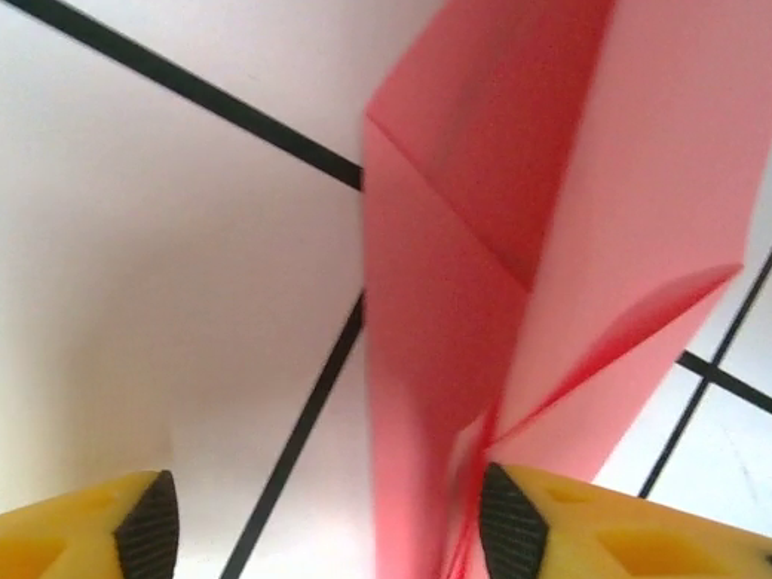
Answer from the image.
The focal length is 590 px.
Operator: So if I just push forward from here, do I pass within 2 centimetres of the paper plane at (539, 217)?
Robot: No
Operator: fingertips to the paper plane at (539, 217), forward component along the gripper's pointing direction only in centimeters? A rough figure will do. Just the number.
Robot: 5
